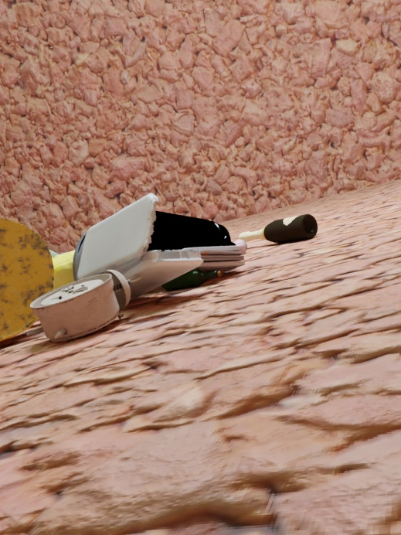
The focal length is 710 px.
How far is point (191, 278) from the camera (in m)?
1.01
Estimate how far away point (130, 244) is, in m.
0.94
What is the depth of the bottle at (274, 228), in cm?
137.2
